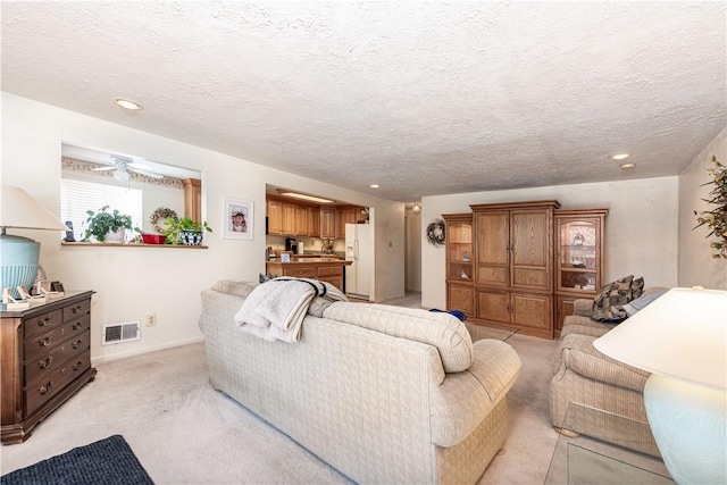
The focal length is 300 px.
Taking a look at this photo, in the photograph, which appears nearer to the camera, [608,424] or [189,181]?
[608,424]

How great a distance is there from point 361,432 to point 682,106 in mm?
2962

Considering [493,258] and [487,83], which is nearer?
[487,83]

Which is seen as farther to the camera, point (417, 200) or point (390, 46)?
point (417, 200)

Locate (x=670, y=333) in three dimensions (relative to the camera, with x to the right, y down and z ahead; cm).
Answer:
(75, 22, 74)

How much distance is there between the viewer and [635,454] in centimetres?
118

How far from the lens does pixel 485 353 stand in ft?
5.20

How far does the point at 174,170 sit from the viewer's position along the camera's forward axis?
12.1 feet

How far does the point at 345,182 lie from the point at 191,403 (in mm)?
3560

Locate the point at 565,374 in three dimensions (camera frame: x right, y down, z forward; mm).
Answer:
(1267, 828, 1915)

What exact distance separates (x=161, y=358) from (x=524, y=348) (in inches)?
153

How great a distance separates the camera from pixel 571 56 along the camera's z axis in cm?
160

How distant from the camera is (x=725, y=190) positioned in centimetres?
219

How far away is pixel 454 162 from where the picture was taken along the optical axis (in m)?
3.64

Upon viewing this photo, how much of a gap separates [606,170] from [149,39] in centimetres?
479

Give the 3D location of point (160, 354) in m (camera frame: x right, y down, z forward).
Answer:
(-2.00, 1.11, 3.01)

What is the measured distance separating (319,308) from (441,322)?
2.22 ft

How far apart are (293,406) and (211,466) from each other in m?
0.48

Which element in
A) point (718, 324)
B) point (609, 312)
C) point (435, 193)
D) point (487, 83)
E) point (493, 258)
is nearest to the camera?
point (718, 324)

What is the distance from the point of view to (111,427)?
1.86 m

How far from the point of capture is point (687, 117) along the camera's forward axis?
2295 mm

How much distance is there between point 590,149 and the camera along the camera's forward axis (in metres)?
3.05

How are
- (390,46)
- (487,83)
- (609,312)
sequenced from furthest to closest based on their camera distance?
(609,312)
(487,83)
(390,46)
